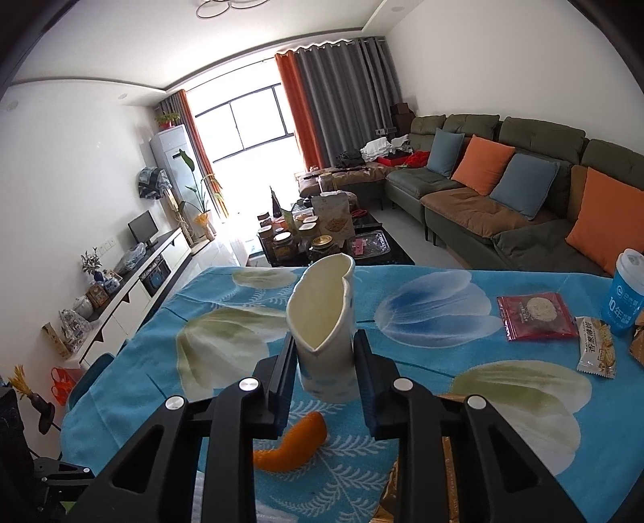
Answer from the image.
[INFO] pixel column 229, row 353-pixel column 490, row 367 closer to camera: pixel column 490, row 367
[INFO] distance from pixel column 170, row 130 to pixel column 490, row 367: 3.6 m
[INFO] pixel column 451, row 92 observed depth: 1.6 m
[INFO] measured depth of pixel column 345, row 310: 0.1 m
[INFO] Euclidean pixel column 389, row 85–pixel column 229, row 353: 3.6 m
